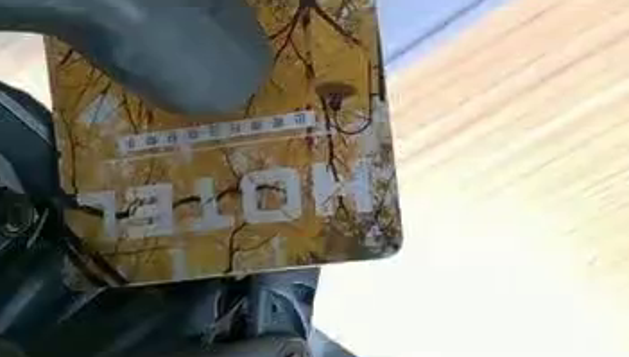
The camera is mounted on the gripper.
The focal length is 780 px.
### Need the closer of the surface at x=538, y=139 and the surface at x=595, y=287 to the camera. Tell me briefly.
The surface at x=538, y=139 is closer to the camera.

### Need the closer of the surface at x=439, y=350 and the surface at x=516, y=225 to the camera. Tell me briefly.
The surface at x=516, y=225 is closer to the camera.

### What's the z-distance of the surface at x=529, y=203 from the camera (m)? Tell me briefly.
Somewhere near 0.282 m.

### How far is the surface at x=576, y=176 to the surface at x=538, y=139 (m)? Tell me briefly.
About 0.026 m apart.

